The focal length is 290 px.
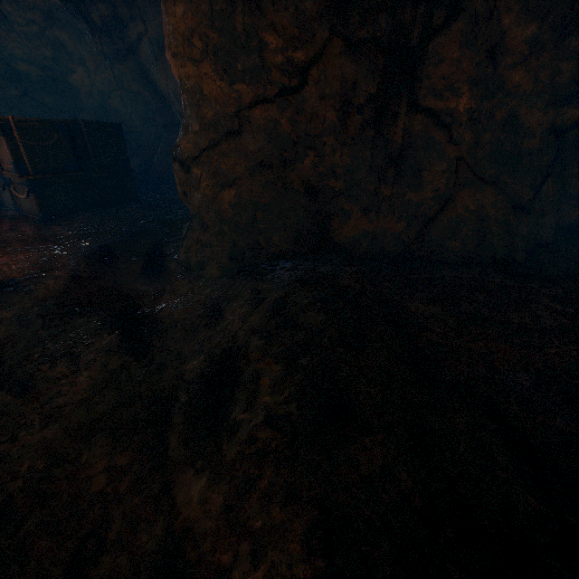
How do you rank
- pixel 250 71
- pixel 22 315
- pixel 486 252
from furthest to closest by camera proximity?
pixel 486 252 > pixel 250 71 > pixel 22 315

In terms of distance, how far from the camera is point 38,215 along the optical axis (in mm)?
5453

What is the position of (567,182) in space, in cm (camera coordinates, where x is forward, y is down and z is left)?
(530, -196, -509)

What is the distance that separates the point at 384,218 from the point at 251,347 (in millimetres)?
2925

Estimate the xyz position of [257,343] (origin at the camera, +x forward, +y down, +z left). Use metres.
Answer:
(2.14, 0.40, 0.24)

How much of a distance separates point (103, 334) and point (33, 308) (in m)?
0.89

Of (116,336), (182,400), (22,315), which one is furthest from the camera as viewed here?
(22,315)

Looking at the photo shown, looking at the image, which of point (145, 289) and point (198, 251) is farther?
point (198, 251)

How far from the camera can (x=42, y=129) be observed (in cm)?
521

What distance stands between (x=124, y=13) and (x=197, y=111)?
6812mm

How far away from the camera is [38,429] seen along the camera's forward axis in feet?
5.71

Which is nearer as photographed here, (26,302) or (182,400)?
(182,400)

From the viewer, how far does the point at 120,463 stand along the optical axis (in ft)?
5.17

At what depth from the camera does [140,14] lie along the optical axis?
7004mm

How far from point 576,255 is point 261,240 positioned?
15.0ft

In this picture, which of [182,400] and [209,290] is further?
[209,290]

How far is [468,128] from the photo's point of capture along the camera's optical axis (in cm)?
386

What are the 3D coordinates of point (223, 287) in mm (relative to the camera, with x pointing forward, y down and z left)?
(3057, -24, 702)

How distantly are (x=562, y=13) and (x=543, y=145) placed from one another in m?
1.73

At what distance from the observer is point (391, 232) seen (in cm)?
412

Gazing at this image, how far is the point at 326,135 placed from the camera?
3574 mm

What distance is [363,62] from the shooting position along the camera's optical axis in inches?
132

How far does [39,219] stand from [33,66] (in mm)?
6967
